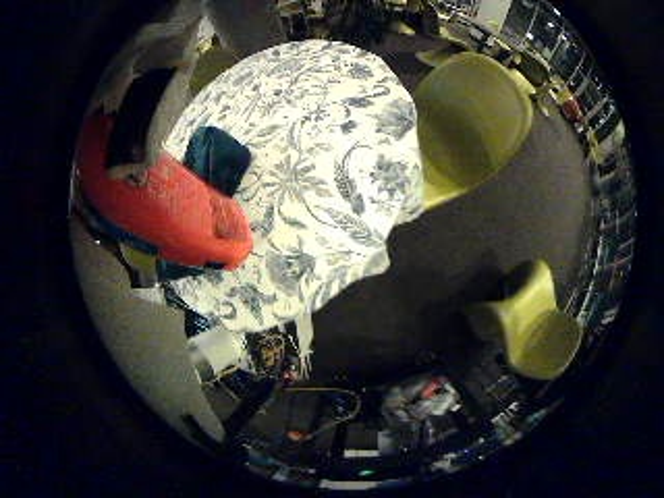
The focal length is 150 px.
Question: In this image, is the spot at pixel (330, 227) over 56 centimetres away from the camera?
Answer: no

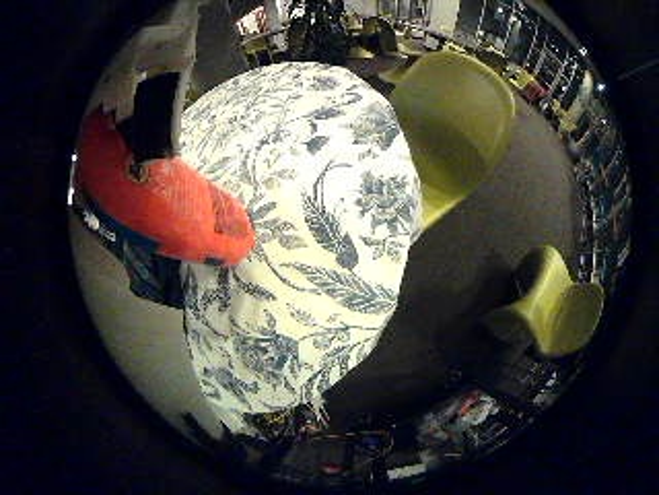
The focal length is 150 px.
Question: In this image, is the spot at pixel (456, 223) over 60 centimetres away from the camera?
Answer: yes

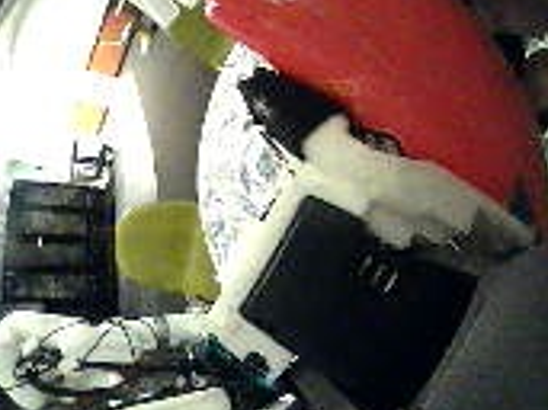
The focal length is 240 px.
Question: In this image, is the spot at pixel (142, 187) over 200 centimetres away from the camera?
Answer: yes

